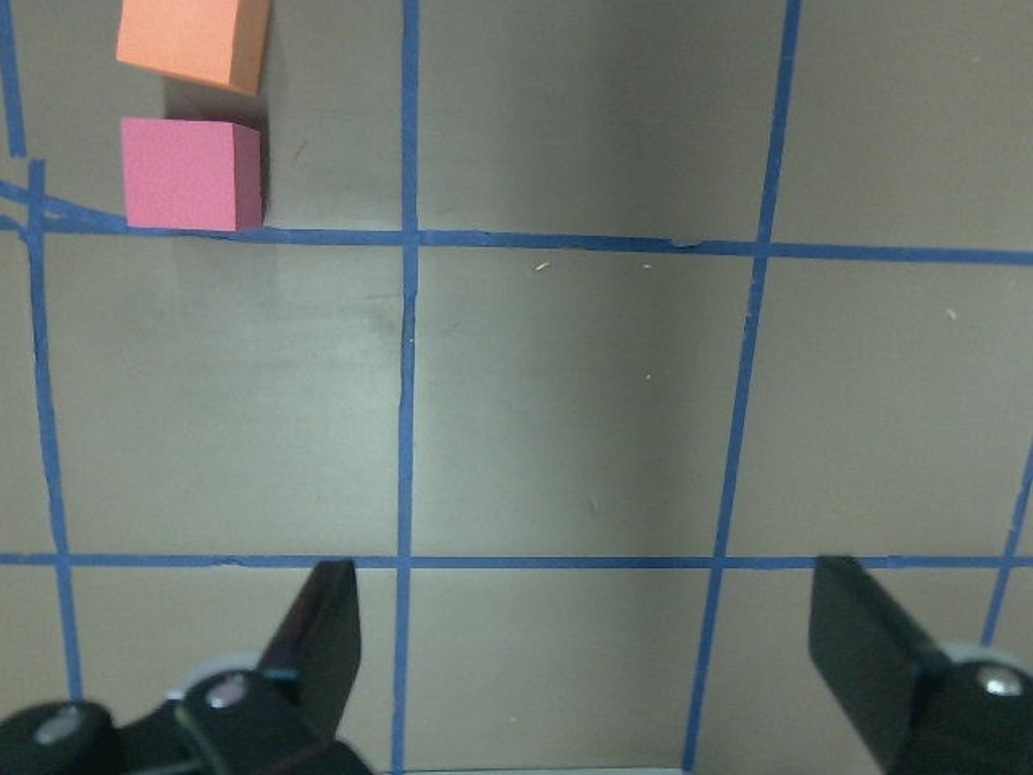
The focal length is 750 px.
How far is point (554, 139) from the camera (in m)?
0.480
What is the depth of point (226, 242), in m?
0.480
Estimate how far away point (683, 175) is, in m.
0.491
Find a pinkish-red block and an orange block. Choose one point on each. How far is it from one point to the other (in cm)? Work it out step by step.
Pinkish-red block: pixel (191, 173), depth ≈ 42.2 cm
Orange block: pixel (205, 41), depth ≈ 41.5 cm
Offset across the image ≈ 7.3 cm
Depth offset = 42.2 − 41.5 = 0.7 cm
Total distance = √(offset across the image² + depth offset²) = √(7.3² + 0.7²) = 7.3 cm
